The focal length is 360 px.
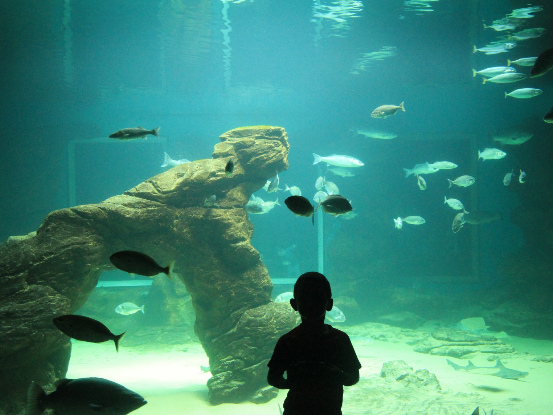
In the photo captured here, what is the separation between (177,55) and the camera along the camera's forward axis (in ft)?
48.7

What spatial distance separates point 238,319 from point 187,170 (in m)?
3.39

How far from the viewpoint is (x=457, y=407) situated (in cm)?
617

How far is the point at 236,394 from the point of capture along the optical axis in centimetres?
684

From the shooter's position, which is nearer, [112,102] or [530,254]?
[530,254]

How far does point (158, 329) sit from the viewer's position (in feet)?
46.5

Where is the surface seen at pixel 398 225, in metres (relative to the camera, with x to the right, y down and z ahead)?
(3.58, 0.54, 10.42)

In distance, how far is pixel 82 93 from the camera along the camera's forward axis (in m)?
18.4

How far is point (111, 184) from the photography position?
913 inches

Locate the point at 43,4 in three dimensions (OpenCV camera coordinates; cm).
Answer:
(-677, -591, 1062)

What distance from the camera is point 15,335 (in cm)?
516

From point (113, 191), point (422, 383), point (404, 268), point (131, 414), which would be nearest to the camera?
point (131, 414)

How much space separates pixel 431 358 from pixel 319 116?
49.5 feet

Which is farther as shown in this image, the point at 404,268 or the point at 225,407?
the point at 404,268

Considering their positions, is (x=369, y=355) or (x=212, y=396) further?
(x=369, y=355)

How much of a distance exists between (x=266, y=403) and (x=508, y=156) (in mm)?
15898

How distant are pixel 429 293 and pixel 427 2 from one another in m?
11.7

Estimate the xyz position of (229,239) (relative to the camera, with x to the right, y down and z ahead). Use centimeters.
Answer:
(-101, 69, 766)

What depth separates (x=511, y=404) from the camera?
6.20m

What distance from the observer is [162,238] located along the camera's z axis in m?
7.25

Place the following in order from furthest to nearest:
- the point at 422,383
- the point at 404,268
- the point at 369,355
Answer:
1. the point at 404,268
2. the point at 369,355
3. the point at 422,383

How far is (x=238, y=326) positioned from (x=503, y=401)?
5117 millimetres

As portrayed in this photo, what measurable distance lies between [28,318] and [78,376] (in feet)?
14.5
